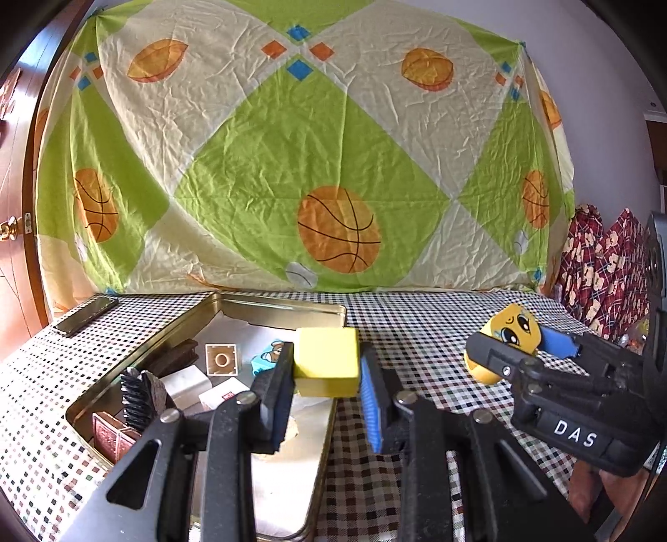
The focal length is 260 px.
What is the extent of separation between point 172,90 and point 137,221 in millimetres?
262

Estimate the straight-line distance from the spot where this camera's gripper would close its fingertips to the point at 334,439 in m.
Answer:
0.11

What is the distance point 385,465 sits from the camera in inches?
6.23

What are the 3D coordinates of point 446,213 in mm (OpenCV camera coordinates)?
(244, -145, 461)

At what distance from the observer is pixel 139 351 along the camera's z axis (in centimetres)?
19.9

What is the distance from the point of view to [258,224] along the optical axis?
0.42 metres

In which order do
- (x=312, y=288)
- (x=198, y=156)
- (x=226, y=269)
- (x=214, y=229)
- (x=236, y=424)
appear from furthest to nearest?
(x=312, y=288) > (x=226, y=269) > (x=214, y=229) > (x=198, y=156) > (x=236, y=424)

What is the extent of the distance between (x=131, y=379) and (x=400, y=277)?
0.47m

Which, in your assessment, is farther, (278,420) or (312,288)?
(312,288)

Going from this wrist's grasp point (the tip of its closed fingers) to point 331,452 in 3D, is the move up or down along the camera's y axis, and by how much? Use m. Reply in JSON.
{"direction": "down", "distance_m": 0.099}

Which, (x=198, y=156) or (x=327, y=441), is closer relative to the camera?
(x=327, y=441)

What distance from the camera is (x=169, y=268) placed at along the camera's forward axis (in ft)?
1.41

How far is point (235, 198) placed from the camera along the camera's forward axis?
0.40 metres

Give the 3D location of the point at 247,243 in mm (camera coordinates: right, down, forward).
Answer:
(-141, -74, 440)

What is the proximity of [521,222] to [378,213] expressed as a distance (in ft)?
1.33

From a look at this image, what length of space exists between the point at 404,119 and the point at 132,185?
0.54m

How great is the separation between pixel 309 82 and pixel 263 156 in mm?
164

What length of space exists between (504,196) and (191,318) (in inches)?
26.19

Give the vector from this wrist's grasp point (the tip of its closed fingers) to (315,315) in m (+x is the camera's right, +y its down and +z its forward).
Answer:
(-0.013, 0.006, 0.207)

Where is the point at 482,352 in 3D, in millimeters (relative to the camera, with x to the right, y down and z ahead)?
(92, 40, 125)

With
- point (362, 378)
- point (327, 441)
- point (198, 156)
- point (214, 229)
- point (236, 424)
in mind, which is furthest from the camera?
point (214, 229)

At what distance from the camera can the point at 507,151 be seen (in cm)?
43.1

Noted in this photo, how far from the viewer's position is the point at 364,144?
39.8 centimetres

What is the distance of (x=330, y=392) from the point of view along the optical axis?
0.349 feet

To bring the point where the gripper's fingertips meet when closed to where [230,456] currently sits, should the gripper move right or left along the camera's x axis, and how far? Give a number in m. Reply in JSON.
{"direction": "left", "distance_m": 0.024}

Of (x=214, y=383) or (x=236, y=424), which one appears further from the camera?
(x=214, y=383)

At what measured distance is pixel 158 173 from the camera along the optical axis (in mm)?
362
